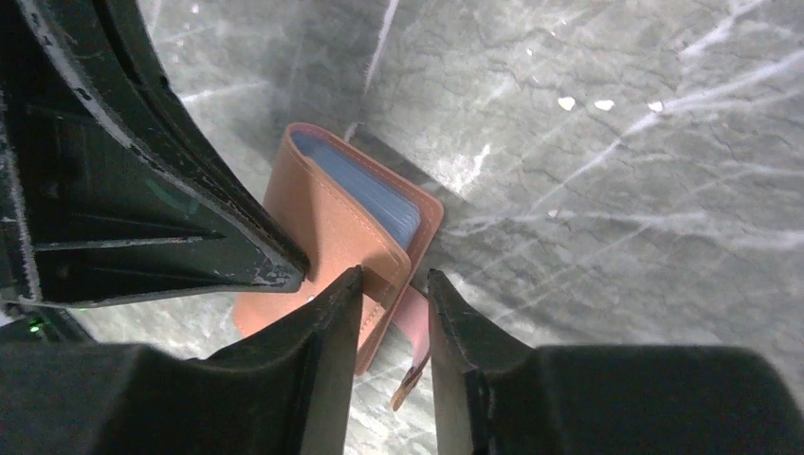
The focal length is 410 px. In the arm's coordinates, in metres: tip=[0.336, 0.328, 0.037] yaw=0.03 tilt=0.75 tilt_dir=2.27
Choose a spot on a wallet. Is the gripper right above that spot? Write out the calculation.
Wallet: pixel (358, 217)
Where the gripper would land: (393, 277)
Offset right in the picture ≈ -0.011 m
Offset up in the picture ≈ 0.022 m
Picture right, in the arm's axes = (cos(yaw), sin(yaw)) = (cos(0.03), sin(0.03)) = (1.000, 0.030)
Picture up, in the arm's axes = (-sin(yaw), cos(yaw)) = (-0.030, 1.000)
Move = offset right × picture right + offset up × picture up = -0.011 × (1.000, 0.030) + 0.022 × (-0.030, 1.000) = (-0.012, 0.022) m
New position = tip + move = (0.336, 0.328) + (-0.012, 0.022) = (0.324, 0.350) m
Distance to move = √((-0.012)² + 0.022²) = 0.025 m
Lined up (within 0.02 m)? 0.025 ≥ 0.02, so no
